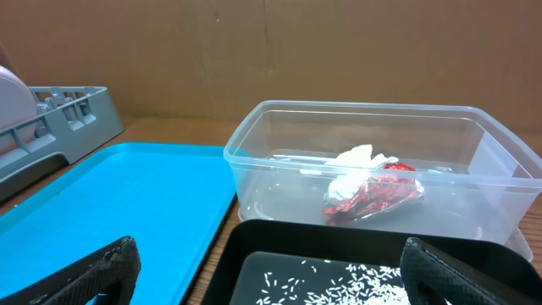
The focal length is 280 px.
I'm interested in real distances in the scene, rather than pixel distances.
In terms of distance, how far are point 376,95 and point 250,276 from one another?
0.439 m

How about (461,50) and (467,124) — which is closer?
(467,124)

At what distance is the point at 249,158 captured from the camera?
29.2cm

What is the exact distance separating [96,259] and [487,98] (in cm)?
65.0

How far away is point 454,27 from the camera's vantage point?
0.471 meters

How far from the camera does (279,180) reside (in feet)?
0.970

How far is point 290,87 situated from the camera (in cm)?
59.3

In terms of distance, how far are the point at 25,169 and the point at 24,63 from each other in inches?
18.78

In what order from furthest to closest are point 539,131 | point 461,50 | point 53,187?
point 539,131 > point 461,50 > point 53,187

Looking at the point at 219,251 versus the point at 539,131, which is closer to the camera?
the point at 219,251

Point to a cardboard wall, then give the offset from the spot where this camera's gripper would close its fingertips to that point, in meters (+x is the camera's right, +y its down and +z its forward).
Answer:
(340, 51), offset (0.139, -0.229, 0.438)

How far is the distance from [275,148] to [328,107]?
117mm

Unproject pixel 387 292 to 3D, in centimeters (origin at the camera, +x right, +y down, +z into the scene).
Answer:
(11.2, 13.4, 25.8)

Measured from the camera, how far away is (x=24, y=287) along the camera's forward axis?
0.943ft

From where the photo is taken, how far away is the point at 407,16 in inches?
18.82

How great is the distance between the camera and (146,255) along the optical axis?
1.035 feet

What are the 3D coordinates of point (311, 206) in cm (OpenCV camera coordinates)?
(4.8, 6.2, 31.1)

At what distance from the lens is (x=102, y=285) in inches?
2.98
